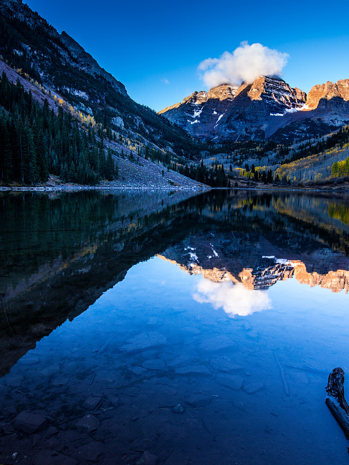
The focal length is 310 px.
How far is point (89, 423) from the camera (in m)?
4.344
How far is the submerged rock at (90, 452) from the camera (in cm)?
383.2
